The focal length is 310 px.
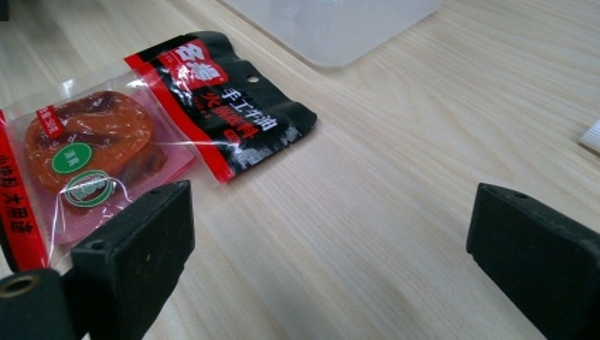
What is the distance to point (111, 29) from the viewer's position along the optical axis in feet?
0.782

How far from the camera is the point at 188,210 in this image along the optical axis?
0.279ft

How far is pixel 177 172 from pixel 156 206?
8.4 cm

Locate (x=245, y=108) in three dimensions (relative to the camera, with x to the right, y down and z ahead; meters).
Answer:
(-0.031, -0.036, 0.178)

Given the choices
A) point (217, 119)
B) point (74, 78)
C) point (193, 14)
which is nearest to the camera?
point (217, 119)

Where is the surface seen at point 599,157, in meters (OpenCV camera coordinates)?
(0.159, -0.006, 0.162)

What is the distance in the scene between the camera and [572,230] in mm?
64

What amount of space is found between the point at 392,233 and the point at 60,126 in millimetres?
168

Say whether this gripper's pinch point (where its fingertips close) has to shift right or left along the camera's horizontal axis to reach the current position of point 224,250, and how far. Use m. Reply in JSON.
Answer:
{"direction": "left", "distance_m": 0.043}

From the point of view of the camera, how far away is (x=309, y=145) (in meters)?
0.171

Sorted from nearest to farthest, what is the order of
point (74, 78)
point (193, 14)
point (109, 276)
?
point (109, 276), point (74, 78), point (193, 14)

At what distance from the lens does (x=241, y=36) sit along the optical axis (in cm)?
22.9

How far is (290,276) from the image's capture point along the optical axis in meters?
0.132

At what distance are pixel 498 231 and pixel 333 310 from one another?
7.1cm

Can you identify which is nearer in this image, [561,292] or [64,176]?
[561,292]

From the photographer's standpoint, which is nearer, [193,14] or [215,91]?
[215,91]

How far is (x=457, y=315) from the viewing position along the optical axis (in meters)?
0.122

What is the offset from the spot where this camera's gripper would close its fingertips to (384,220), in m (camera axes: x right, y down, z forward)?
(0.031, 0.017, 0.033)

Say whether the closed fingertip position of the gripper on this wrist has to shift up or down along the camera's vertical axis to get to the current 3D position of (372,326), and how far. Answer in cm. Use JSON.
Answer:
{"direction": "down", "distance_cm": 5.5}

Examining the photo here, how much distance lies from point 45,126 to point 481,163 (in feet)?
0.727

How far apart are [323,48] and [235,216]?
0.409ft

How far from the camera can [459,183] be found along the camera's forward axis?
15.6 cm

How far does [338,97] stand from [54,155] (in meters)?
0.152

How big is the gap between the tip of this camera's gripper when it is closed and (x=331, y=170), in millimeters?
50

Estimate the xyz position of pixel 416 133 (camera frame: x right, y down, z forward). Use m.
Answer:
(0.066, -0.020, 0.174)

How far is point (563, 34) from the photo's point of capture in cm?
22.3

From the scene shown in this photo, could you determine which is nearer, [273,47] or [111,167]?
[111,167]
